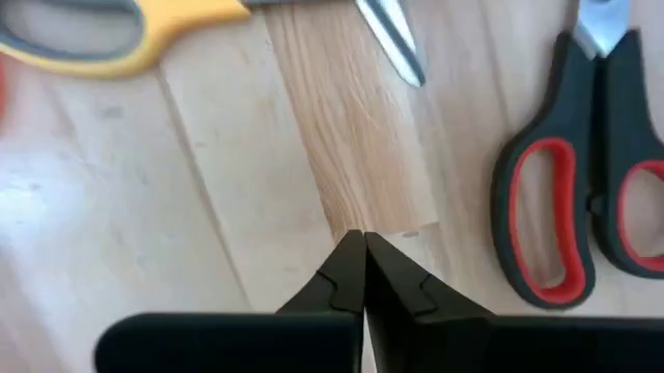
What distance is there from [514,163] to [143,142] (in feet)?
0.486

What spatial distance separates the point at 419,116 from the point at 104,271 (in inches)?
6.01

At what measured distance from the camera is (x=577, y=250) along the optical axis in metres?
0.131

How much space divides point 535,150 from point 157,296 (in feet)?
0.565

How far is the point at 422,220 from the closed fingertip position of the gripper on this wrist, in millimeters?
43

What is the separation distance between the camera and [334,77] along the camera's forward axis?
132 millimetres

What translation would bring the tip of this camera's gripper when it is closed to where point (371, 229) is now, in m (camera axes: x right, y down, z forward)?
(0.006, -0.001, 0.034)

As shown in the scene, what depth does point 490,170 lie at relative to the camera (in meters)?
0.137

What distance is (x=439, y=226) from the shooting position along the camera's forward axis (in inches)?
5.60

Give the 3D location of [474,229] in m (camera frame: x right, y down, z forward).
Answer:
(0.060, 0.017, 0.142)

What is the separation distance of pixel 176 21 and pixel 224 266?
3.90 inches

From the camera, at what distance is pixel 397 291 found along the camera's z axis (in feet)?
0.217

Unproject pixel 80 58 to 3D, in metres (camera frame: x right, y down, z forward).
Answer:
(-0.097, -0.050, 0.129)

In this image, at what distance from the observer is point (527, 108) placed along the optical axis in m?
0.132

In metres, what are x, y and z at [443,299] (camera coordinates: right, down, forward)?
(0.021, 0.021, 0.063)

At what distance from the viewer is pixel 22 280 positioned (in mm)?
150

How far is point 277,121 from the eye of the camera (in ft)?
0.447

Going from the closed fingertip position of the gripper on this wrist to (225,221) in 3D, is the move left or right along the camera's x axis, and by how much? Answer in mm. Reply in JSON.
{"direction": "left", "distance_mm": 56}

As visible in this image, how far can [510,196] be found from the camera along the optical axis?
130 millimetres

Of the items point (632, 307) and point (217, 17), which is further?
point (632, 307)

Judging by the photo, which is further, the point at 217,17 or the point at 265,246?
the point at 265,246

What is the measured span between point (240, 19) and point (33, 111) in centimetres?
9.3

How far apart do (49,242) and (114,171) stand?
46 millimetres

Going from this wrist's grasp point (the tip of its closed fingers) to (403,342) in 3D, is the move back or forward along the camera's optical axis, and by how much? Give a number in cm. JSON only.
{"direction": "back", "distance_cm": 4.5}
